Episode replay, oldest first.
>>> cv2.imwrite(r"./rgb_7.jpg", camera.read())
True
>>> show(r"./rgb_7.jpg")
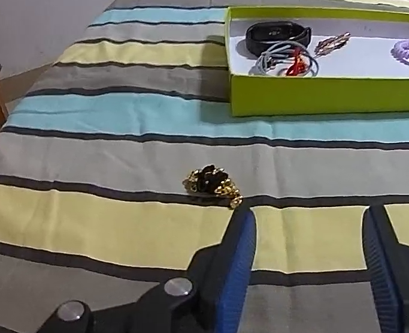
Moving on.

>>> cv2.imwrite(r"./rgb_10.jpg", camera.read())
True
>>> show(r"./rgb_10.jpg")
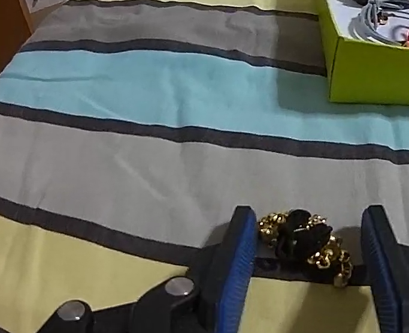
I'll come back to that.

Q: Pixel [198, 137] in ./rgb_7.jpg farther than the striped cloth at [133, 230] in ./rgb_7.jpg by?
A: 5.4 centimetres.
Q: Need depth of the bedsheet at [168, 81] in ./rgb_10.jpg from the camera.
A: 17.6 centimetres.
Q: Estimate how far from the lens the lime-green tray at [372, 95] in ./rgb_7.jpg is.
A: 25.2 centimetres.
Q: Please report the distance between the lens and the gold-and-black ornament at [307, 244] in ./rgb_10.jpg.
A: 11.4 centimetres.
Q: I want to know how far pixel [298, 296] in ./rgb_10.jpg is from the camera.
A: 11.3 centimetres.
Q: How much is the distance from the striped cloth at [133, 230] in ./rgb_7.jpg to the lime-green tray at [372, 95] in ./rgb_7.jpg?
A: 19.4 centimetres.
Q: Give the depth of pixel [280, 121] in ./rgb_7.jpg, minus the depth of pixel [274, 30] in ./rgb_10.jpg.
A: 7.0 centimetres.
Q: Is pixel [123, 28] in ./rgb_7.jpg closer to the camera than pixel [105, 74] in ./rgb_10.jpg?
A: No.
